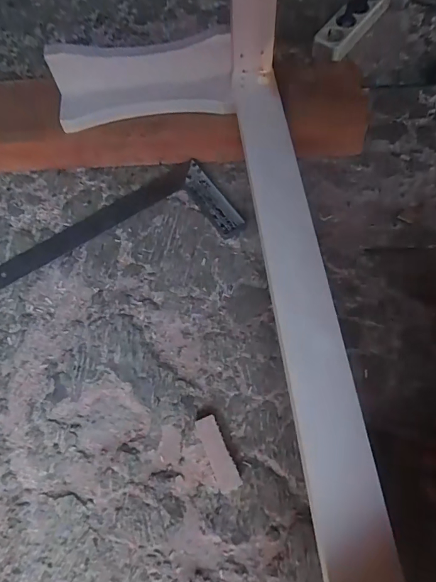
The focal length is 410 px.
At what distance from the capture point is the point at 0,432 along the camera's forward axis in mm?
505

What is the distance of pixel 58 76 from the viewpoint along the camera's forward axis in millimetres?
602

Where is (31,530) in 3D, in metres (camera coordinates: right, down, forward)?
(-0.211, 0.270, 0.458)

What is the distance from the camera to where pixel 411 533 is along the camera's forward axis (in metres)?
0.437

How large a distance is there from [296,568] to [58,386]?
34.8 cm

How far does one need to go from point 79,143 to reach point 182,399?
0.419 m

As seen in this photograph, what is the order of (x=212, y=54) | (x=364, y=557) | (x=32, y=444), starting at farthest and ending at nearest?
(x=212, y=54) → (x=32, y=444) → (x=364, y=557)

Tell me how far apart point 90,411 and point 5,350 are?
5.88 inches

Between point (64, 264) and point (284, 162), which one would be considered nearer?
point (284, 162)

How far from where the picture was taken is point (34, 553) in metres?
0.448

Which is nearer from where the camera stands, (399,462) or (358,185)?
(399,462)

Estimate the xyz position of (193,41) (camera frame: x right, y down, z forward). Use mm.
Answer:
(-35, -357, 579)

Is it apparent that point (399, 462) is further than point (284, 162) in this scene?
No

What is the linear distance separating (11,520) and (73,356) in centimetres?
19.6

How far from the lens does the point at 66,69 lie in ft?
1.950

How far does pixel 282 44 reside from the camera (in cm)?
77.8

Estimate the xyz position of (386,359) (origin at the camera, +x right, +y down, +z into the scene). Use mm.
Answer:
(217, 88, 522)

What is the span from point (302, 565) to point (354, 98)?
0.675 metres

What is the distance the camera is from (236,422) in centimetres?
49.9

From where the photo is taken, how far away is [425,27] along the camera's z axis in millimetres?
810

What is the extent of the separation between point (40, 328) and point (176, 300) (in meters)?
0.194

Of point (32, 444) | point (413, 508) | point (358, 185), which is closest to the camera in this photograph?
point (413, 508)

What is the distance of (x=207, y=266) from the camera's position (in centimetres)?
58.9
